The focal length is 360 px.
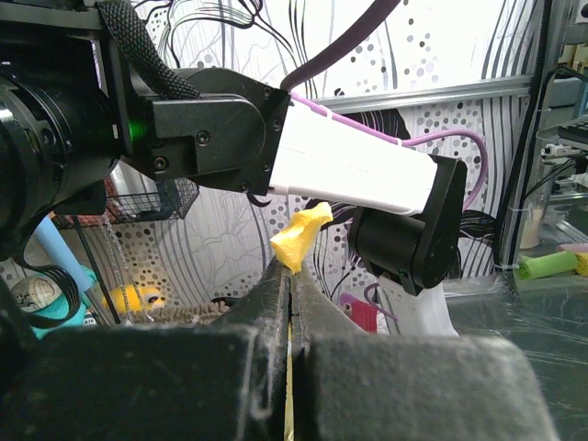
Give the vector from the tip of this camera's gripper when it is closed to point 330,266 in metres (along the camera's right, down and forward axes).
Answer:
(0.090, 0.082, 0.718)

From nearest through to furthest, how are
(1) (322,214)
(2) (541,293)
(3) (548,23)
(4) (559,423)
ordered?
(1) (322,214), (4) (559,423), (3) (548,23), (2) (541,293)

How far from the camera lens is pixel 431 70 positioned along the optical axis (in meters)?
0.653

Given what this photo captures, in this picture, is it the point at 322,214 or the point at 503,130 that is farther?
the point at 503,130

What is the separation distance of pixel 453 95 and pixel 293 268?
677 millimetres

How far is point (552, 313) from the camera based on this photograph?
0.727 meters

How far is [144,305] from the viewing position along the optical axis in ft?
3.024

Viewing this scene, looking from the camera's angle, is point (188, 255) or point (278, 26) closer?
point (278, 26)

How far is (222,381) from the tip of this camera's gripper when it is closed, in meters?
0.115

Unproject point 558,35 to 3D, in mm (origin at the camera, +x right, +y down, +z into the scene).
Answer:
(454, -328, 608)

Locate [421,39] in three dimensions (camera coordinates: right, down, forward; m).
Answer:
(0.226, -0.332, 0.628)

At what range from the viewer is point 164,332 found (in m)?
0.035

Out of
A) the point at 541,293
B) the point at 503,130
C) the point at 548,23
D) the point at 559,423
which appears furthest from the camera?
the point at 541,293

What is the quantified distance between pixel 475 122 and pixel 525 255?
36.4 centimetres

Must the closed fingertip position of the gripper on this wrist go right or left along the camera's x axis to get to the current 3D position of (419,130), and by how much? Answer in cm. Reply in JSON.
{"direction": "right", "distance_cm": 25.1}

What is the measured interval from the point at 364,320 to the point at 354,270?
133 mm

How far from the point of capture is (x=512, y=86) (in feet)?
2.173

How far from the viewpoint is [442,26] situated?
61.7 cm

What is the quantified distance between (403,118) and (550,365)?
0.523m

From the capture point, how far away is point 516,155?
725mm

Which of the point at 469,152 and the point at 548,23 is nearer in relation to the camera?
the point at 548,23

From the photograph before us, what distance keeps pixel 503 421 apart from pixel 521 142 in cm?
83.0

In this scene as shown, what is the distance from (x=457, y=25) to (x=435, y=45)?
4.5 cm

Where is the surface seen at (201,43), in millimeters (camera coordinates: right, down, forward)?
(-167, -331, 643)

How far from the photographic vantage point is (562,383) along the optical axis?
591mm

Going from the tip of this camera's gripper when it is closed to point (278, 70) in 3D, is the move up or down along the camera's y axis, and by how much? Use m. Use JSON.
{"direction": "up", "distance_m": 0.305}

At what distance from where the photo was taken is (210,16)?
2.041 ft
